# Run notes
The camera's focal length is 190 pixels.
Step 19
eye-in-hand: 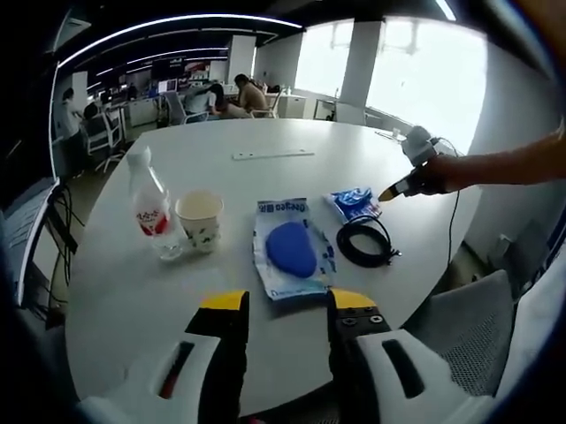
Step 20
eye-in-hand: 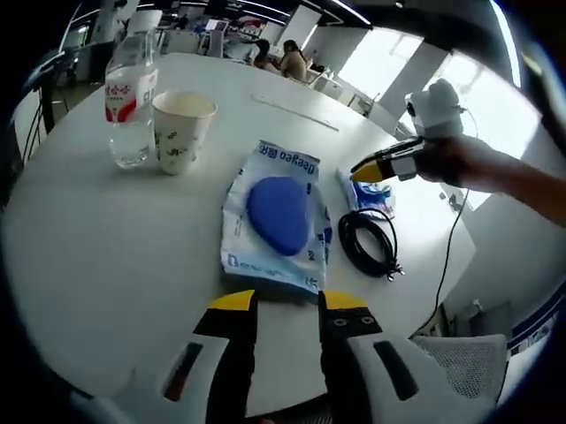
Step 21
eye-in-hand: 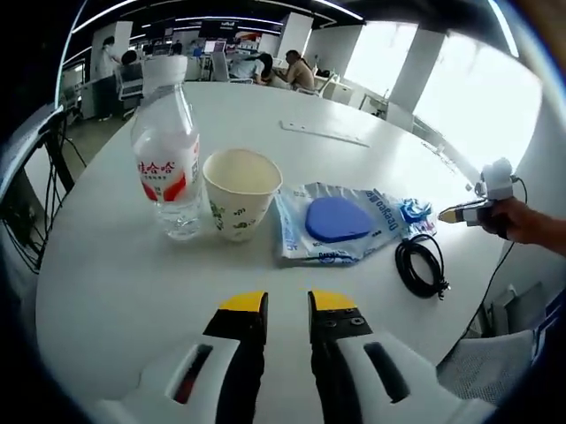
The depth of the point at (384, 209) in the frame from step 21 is 281 millimeters.
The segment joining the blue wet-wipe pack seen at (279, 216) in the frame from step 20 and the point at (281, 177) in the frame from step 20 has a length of 68 millimeters.
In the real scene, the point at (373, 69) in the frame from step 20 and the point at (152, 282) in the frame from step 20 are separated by 4404 millimeters, point to point.
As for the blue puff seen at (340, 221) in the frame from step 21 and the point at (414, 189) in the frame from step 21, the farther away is the point at (414, 189) in the frame from step 21.
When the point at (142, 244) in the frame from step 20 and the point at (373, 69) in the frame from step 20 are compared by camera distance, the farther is the point at (373, 69) in the frame from step 20.
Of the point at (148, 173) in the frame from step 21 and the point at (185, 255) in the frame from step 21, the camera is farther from the point at (185, 255) in the frame from step 21.
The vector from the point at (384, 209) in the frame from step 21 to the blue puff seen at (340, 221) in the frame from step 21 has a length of 95 millimeters.
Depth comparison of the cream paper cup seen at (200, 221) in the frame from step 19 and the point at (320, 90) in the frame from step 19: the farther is the point at (320, 90) in the frame from step 19.
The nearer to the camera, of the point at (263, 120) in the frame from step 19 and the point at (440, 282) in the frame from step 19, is the point at (440, 282) in the frame from step 19.
